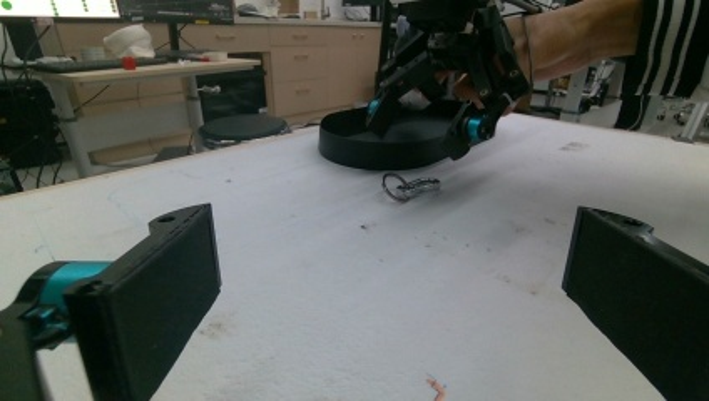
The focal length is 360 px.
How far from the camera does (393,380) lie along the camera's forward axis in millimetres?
155

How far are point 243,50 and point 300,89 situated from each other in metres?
0.551

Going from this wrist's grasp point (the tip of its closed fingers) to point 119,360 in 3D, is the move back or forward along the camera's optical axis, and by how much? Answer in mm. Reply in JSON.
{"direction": "back", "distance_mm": 58}

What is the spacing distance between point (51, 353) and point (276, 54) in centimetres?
275.9

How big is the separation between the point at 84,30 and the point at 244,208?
2.166m

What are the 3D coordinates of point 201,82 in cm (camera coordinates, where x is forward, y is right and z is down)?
(224.7, -95.3, -73.3)

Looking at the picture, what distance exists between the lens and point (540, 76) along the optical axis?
1.029ft

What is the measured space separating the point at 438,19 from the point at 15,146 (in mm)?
2468

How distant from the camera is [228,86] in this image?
2.537 m

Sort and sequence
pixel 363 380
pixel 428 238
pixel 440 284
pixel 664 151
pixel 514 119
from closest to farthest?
pixel 363 380 < pixel 440 284 < pixel 428 238 < pixel 664 151 < pixel 514 119

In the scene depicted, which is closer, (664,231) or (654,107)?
(664,231)

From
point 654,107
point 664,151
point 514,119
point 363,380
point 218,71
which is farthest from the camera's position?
point 654,107

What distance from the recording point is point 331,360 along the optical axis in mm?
164

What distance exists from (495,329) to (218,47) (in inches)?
101.93

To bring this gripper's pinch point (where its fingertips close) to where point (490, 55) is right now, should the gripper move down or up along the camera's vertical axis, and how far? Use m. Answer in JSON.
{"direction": "up", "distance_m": 0.122}

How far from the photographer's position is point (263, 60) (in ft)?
8.534

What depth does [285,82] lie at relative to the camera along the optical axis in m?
2.776

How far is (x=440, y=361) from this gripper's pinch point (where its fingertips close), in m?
0.088

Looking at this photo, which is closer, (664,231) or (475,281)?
(475,281)

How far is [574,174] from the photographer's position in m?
0.380

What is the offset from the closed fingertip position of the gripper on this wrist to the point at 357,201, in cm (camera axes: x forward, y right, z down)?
(20.2, -0.8, -0.7)

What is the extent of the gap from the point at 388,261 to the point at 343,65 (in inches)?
122.00

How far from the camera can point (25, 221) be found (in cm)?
27.6

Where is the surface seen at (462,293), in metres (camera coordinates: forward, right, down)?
(0.206, 0.061, 0.053)

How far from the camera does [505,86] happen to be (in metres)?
0.286

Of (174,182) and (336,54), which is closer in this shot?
(174,182)

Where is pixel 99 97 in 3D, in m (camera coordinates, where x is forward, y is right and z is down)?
(1.819, -1.290, -0.520)
